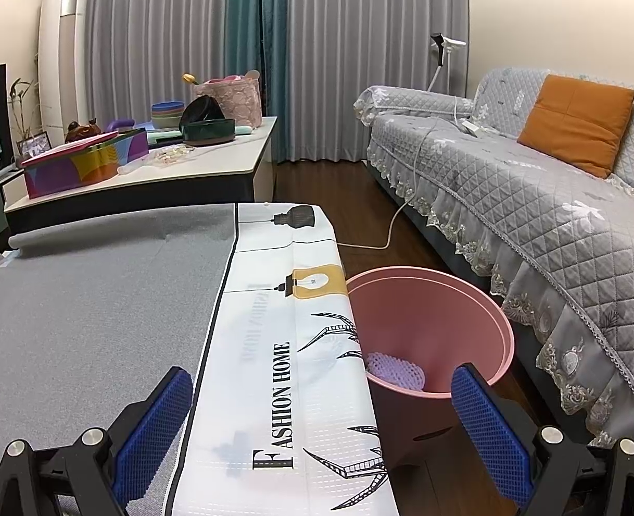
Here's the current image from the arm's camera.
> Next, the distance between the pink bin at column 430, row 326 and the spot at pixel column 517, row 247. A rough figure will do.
11 inches
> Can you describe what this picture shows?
A gripper with blue pads reaches over a covered table edge and a pink bin, with a quilted grey sofa, an orange cushion, a cluttered table and curtains beyond.
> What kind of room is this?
It looks like a living room with a sofa, a table and long curtains.
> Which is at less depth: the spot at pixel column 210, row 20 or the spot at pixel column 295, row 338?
the spot at pixel column 295, row 338
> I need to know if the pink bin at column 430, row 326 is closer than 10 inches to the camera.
nope
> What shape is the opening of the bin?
The opening of the bin is round.
